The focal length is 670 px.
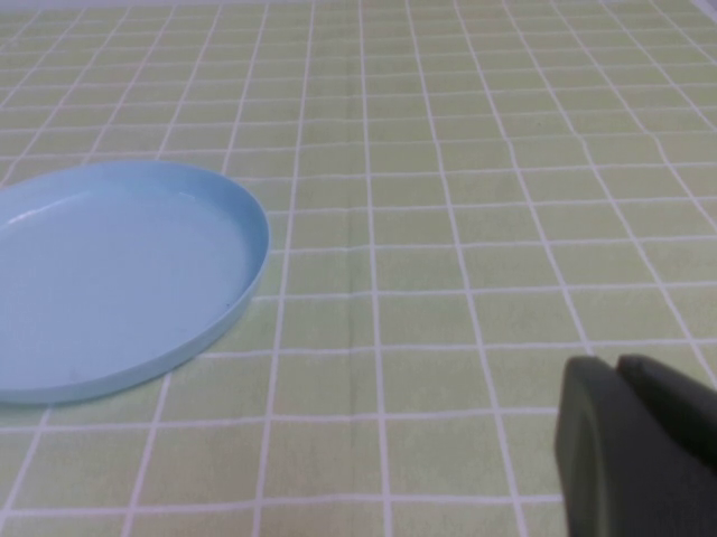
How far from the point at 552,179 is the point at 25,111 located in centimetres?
37.6

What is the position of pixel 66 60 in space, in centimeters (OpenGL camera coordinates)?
(-23.6, 18.0, -56.8)

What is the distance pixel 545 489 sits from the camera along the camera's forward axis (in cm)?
25.5

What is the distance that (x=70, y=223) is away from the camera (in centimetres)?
38.8

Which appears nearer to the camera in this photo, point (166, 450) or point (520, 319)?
point (166, 450)

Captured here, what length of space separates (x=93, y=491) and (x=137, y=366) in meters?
0.05

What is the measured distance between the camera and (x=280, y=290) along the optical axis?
344 millimetres

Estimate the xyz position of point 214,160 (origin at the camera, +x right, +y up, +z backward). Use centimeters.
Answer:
(-8.8, 7.6, -44.4)

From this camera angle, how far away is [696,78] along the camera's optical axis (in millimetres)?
535

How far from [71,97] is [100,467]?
34.7cm

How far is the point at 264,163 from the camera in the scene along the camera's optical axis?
17.31 inches

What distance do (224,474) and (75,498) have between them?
0.180 feet

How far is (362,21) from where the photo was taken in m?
0.64

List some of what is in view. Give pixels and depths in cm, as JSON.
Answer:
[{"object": "blue plate", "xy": [111, 270], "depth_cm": 35.5}]

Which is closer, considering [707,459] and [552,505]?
[707,459]

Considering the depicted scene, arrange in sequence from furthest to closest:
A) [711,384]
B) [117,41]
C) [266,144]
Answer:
[117,41], [266,144], [711,384]

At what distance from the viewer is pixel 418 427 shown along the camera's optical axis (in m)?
0.28

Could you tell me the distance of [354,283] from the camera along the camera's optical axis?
34.7 centimetres
